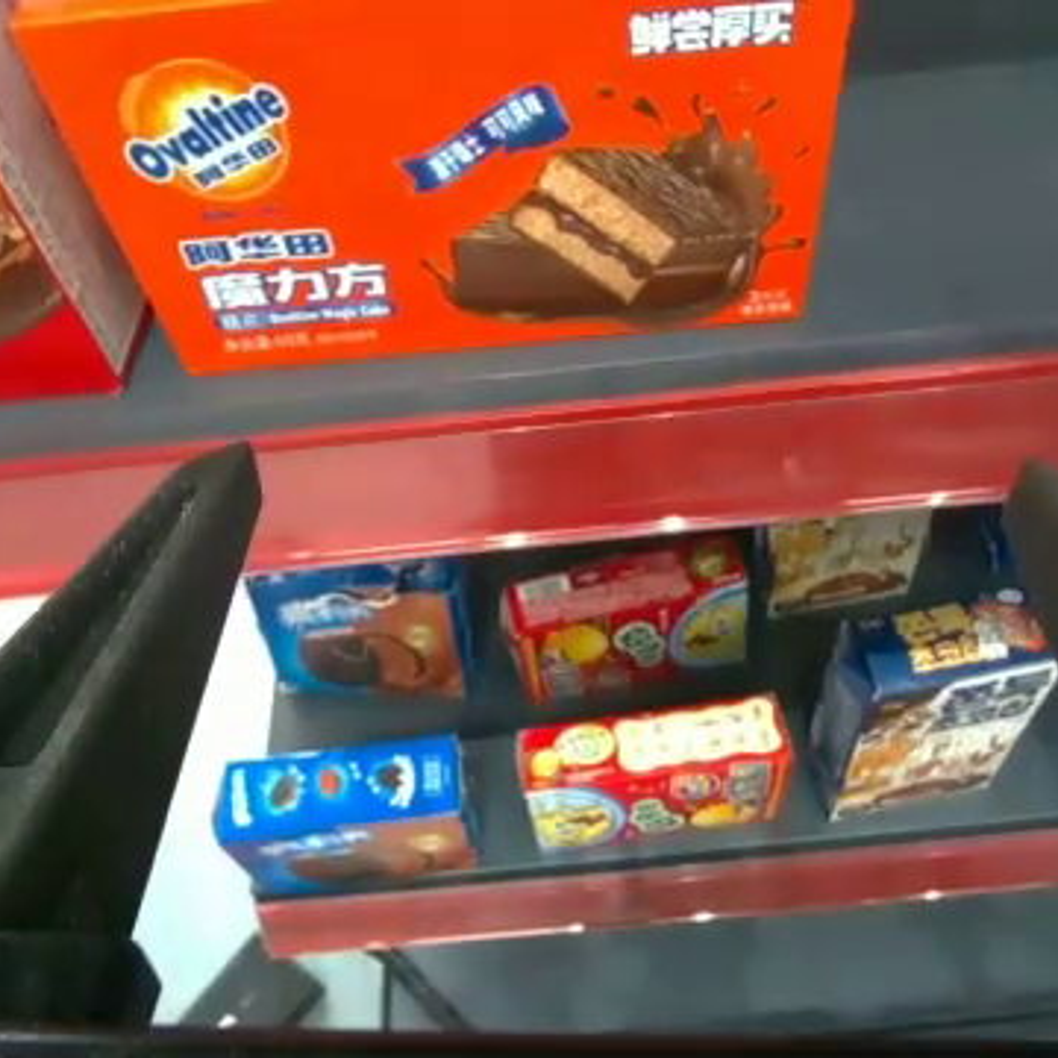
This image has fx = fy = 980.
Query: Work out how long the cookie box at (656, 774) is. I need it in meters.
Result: Around 0.152m
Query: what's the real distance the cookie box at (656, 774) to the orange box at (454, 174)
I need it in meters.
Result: Around 0.397m
